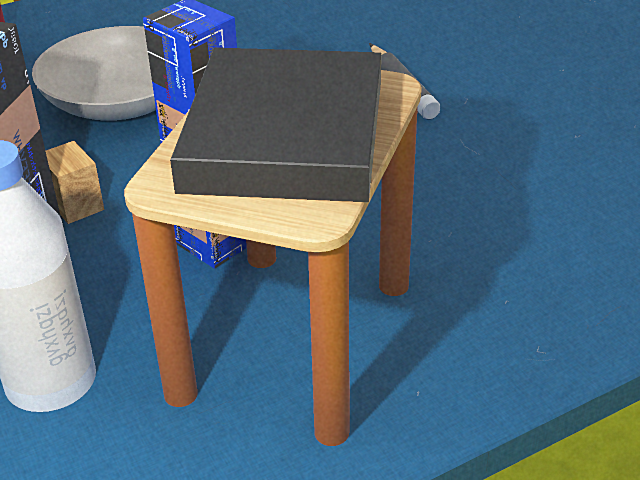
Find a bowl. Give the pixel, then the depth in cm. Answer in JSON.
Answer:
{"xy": [98, 74], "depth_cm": 91.7}

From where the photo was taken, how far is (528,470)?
1370mm

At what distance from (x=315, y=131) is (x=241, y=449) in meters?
0.196

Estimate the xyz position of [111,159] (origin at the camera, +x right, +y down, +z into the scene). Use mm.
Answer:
(-173, -67, 817)

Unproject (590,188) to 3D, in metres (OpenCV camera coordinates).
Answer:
(0.212, -0.040, 0.772)

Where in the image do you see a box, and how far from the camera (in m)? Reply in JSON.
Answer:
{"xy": [281, 126], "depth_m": 0.514}

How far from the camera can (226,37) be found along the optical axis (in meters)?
0.614

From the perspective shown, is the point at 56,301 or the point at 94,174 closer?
the point at 56,301

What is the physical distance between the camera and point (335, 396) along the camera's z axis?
21.71 inches

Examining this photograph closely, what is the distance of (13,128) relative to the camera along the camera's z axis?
2.109ft

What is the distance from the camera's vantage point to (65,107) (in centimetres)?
82.9

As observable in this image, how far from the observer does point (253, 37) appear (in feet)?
3.223

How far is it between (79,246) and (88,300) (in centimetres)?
6.2

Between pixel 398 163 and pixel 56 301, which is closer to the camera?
pixel 56 301

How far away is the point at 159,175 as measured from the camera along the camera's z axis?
0.520 m

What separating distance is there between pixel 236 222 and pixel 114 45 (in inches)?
19.61

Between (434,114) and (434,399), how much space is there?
1.067ft

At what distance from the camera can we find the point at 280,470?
565 mm

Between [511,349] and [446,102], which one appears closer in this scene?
[511,349]
